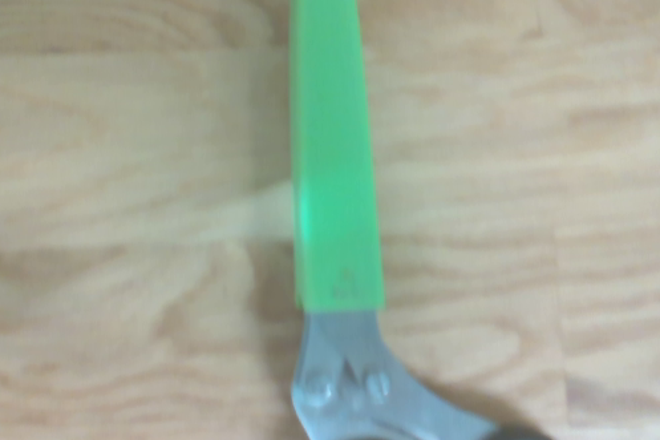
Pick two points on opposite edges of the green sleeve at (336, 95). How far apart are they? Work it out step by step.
Physical size ≈ 1.8 cm
Opposite edges: (290, 98), (367, 94)
Apparent size = sqrt((367 - 290)^2 + (98 - 94)^2) = 77 px
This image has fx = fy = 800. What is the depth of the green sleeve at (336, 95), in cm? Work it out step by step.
Distance from the camera = focal length * physical size / apparent size = 800 * 1.8 / 77 = 18.7 cm
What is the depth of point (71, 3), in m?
0.215
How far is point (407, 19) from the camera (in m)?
0.216
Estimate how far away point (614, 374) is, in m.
0.209
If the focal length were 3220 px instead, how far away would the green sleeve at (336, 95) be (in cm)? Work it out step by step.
Distance from the camera = focal length * physical size / apparent size = 3220 * 1.8 / 77 = 75.3 cm
